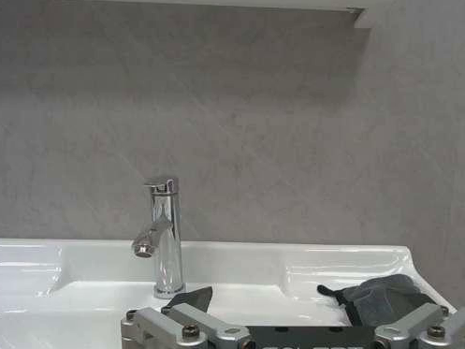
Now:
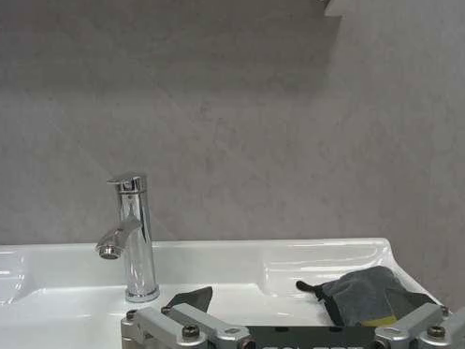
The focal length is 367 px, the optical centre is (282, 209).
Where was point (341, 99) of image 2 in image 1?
[367, 109]
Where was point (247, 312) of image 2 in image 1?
[269, 314]
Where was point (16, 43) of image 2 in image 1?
[62, 50]
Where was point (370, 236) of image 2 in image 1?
[392, 244]
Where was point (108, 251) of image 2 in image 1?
[143, 249]
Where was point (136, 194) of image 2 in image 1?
[168, 195]
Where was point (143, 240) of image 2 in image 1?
[173, 240]
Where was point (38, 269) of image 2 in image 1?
[74, 263]
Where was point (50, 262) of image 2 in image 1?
[85, 257]
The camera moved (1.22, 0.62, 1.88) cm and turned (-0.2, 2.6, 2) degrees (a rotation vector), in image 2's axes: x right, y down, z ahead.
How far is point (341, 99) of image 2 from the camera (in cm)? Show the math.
Same point in image 1: (367, 109)
Lens distortion: small
Corrected for the turn = (367, 109) rotated by (0.2, -2.6, -2) degrees = (346, 106)
Parallax in y = 106 - 99 = 7 px, too small to triangulate
Estimated depth ≈ 59.7 cm
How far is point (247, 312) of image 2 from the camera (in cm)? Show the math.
Same point in image 1: (269, 314)
Lens distortion: small
Corrected for the turn = (269, 314) rotated by (0.2, -2.6, -2) degrees = (256, 314)
Parallax in x = 256 - 247 = 9 px, too small to triangulate
Estimated depth ≈ 52.8 cm
